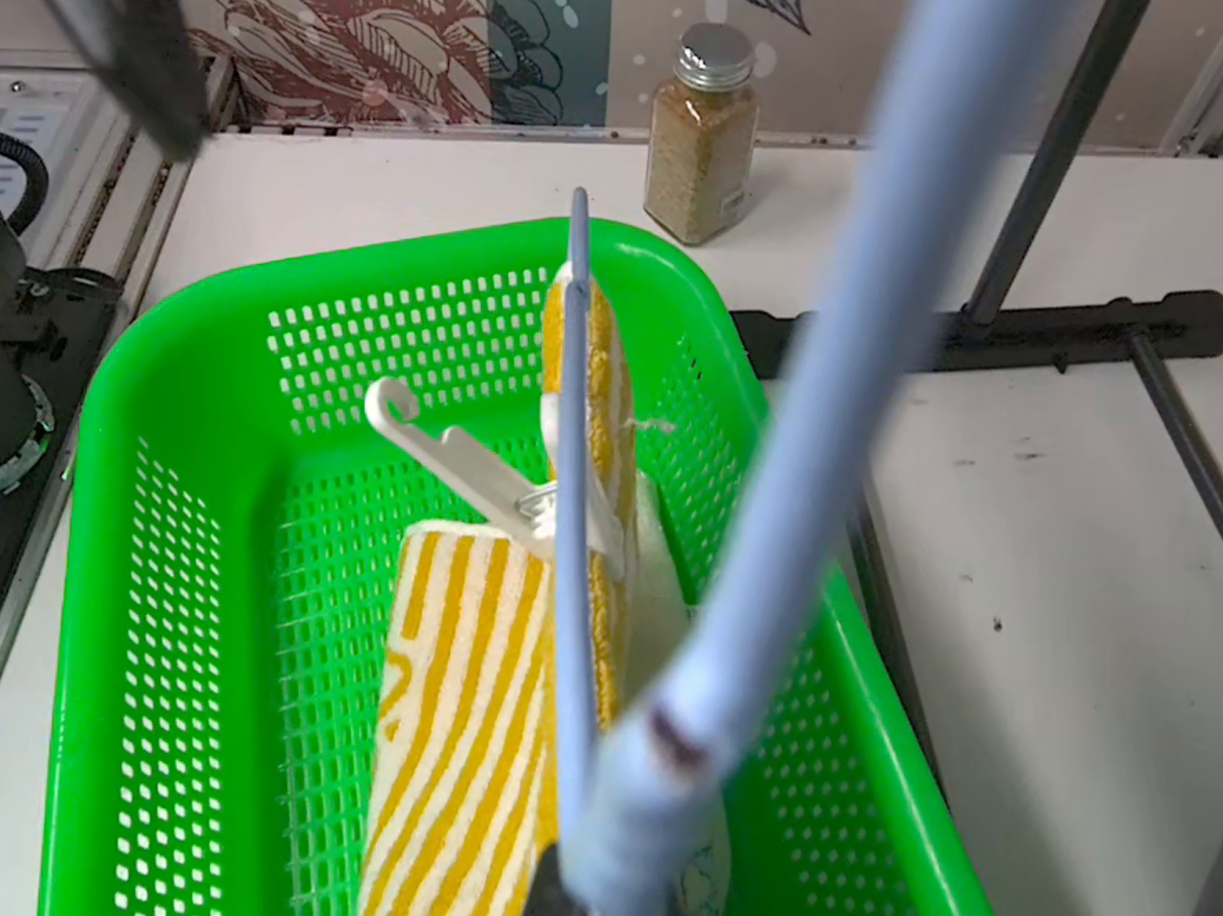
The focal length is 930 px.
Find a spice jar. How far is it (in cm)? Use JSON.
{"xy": [705, 107], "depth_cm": 51.3}
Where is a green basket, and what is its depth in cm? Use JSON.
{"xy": [243, 498], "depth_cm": 44.5}
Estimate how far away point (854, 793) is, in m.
0.32
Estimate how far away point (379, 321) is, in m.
0.44
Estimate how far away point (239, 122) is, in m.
0.69
